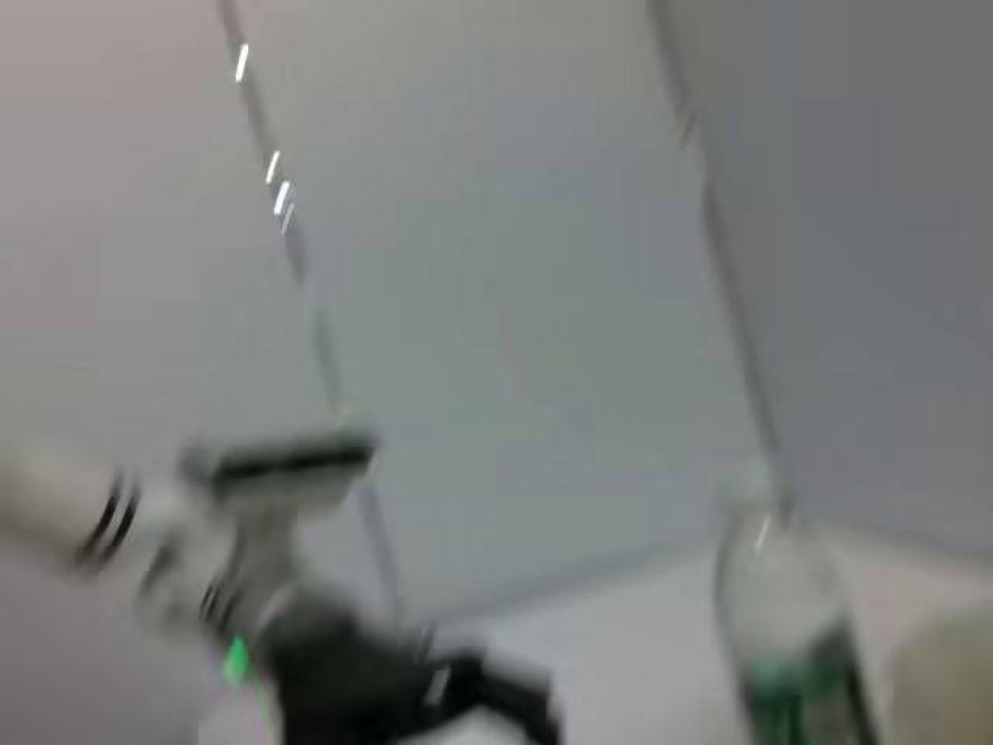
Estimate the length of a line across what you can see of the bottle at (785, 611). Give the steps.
Actual span ~ 5.7 cm
Edge pixels: (720, 629), (841, 597)
Span in the image = sqrt((841 - 720)**2 + (629 - 597)**2) = 125 px
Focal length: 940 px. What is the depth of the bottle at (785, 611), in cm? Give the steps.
Distance from the camera = focal length * actual span / span in the image = 940 * 5.7 / 125 = 42.9 cm
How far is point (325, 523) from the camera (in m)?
0.873
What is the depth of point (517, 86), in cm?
89.7
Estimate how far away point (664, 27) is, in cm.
91.2
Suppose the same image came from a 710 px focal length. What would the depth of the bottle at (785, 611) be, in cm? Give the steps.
Distance from the camera = focal length * actual span / span in the image = 710 * 5.7 / 125 = 32.4 cm
